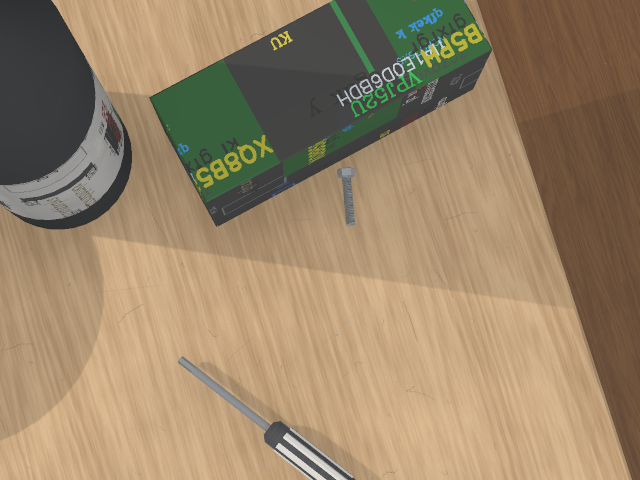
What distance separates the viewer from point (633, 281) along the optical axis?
163.8cm

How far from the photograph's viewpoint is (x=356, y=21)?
79.1cm

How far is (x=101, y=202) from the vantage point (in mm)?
841

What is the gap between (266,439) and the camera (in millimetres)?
839

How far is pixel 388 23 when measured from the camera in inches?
31.13

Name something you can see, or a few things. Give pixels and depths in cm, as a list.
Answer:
- bolt (347, 193): 86.6 cm

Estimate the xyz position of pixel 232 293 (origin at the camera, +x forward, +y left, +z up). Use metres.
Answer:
(0.864, 0.053, -0.032)

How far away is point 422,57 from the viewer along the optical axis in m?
0.788

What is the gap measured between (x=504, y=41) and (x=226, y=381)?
3.010 ft

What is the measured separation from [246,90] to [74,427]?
0.229 m

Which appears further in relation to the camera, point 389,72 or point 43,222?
point 43,222

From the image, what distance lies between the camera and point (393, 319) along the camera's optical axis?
0.863m

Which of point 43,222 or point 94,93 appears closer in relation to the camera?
point 94,93

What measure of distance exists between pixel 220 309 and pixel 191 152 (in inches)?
4.80

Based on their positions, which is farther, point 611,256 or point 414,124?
point 611,256

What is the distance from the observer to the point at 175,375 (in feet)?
2.811

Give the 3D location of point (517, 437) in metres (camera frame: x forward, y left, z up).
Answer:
(0.854, -0.117, -0.117)

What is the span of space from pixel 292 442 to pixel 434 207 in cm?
16.6
